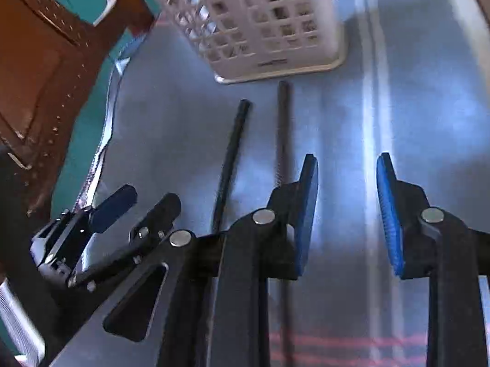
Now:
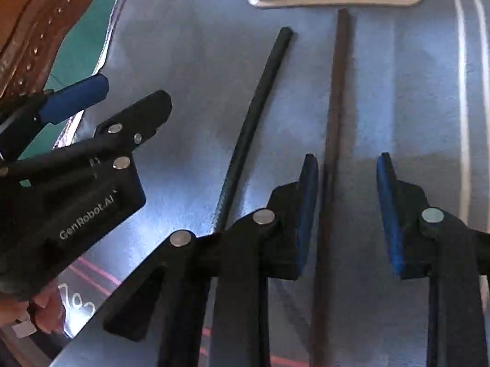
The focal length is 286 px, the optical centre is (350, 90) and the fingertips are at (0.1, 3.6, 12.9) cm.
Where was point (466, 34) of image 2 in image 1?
[371, 86]
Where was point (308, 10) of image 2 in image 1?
[259, 83]
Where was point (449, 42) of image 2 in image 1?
[359, 94]
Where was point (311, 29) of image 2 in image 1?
[261, 98]
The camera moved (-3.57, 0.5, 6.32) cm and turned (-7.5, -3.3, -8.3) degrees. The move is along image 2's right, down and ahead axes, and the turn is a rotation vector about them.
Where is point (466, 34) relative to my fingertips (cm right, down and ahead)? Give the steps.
Same point in image 1: (371, 86)
Lens distortion: too large to triangulate
Estimated depth: about 15.8 cm
Right of the camera: about 6.9 cm
Down from the camera: about -3.3 cm
From the fingertips = (right, down, depth) - fingertips = (6.9, -3.3, 15.8) - (0.1, 3.6, 12.9) = (6.8, -6.9, 2.9) cm
Between the fingers? no
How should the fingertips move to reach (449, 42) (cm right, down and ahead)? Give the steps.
Same point in image 1: (359, 94)
Lens distortion: small
Corrected for the turn = (359, 94) rotated by (7.5, 3.3, 8.3) degrees = (378, 59)
Parallax in x = 378 - 449 = -71 px
Pixels from centre = 378 - 350 = 28 px
Depth = (focal length * move right - pixels from centre * move ahead) / parallax = (286 * (-3.57) - 28 * 6.32) / (-71) = (-1021.02 - 176.96) / (-71) = -1197.98 / (-71) = 16.9 cm
Right of the camera: about 6.2 cm
Down from the camera: about -3.0 cm
From the fingertips = (right, down, depth) - fingertips = (6.2, -3.0, 16.9) - (0.1, 3.6, 12.9) = (6.1, -6.6, 4.0) cm
Between the fingers? no
